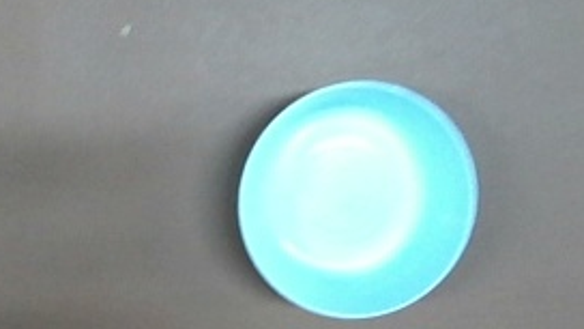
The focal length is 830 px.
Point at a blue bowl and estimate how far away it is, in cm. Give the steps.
Pixel: (361, 175)
Edge pixels: (239, 199), (475, 199)
Span in the image = 475 − 239 = 236 px
Actual span ≈ 12.2 cm
Depth = focal length × actual span ÷ span in the image = 830 × 12.2 ÷ 236 = 42.9 cm
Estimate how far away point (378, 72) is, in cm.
44.4
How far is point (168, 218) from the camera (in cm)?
45.4
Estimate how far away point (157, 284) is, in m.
0.461
